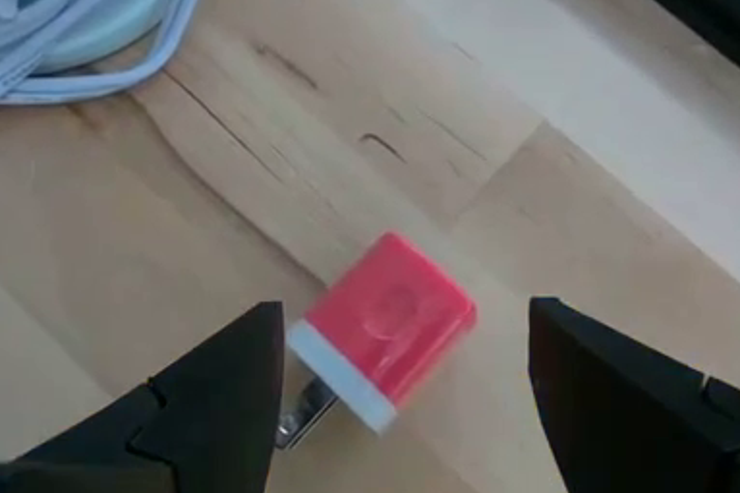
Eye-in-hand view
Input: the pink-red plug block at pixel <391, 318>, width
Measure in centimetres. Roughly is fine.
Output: 3 cm
